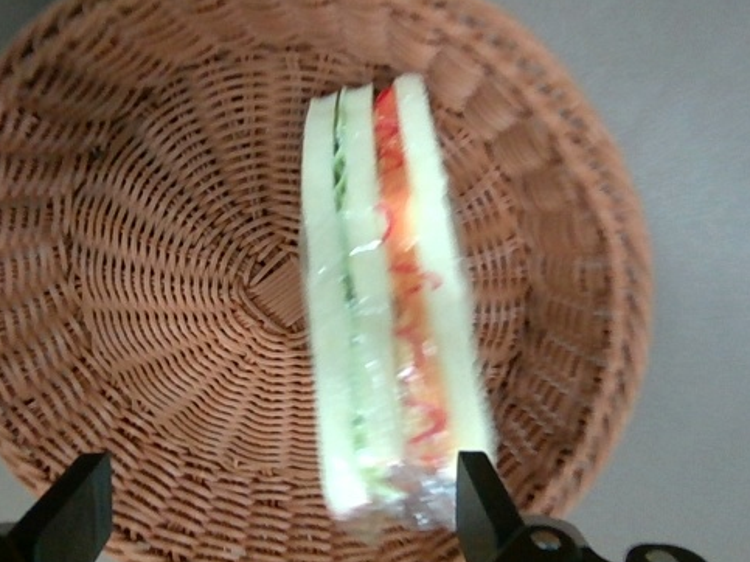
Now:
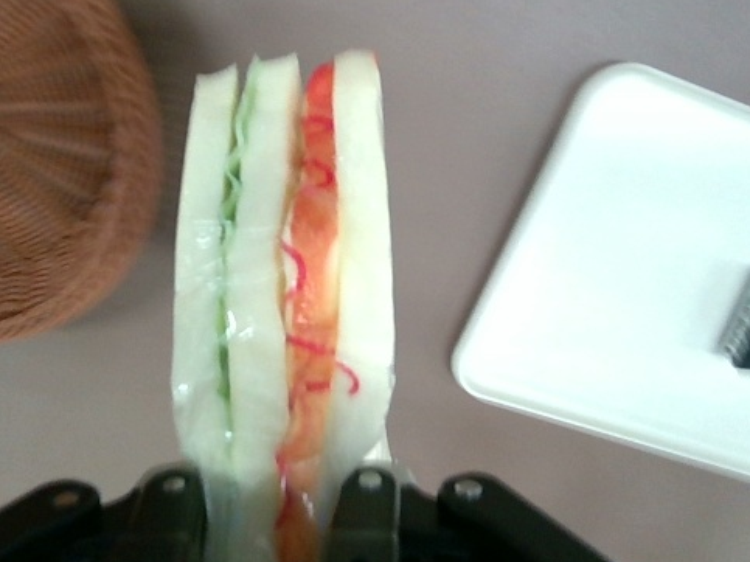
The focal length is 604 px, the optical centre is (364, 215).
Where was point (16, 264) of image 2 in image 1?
[278, 489]
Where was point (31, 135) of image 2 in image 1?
hidden
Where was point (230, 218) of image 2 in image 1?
moved
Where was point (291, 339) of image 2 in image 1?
moved
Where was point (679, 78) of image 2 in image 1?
out of view
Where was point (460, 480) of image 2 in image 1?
on the gripper
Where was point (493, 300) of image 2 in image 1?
out of view
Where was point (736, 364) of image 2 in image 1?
out of view
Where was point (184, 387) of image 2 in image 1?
moved
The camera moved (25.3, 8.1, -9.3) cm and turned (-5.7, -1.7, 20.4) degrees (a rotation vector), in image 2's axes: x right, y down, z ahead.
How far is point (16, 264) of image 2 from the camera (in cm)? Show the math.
Same point in image 1: (278, 489)
Lens distortion: small
With the camera's turn undone = (278, 489) rotated by (5.7, 1.7, -20.4) degrees = (385, 429)
Disparity in x = 385 - 16 = 369 px
Pixels from centre = 385 - 364 = 21 px
Depth = (focal length · move right - pixels from centre · move ahead) / disparity = (604 · 25.3 - 21 · (-9.3)) / 369 = (15281.2 - (-195.3)) / 369 = 15476.5 / 369 = 41.9 cm
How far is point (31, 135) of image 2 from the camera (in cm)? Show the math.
Same point in image 1: hidden, so can't triangulate
Depth ≈ 38.3 cm
